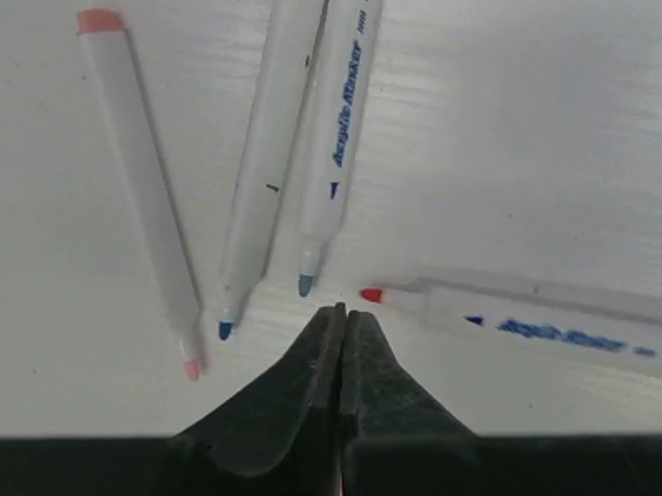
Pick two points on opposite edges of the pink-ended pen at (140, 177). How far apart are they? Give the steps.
Real span ~ 11.2 cm
Edge pixels: (94, 9), (195, 379)
Apparent span = sqrt((195 - 94)**2 + (379 - 9)**2) = 384 px
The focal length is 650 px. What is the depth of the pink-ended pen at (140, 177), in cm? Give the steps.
Depth = focal length * real span / apparent span = 650 * 11.2 / 384 = 19.0 cm
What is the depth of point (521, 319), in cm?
18.5
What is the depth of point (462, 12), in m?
0.168
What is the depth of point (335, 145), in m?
0.180
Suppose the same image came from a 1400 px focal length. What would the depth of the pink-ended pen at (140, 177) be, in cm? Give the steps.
Depth = focal length * real span / apparent span = 1400 * 11.2 / 384 = 40.8 cm
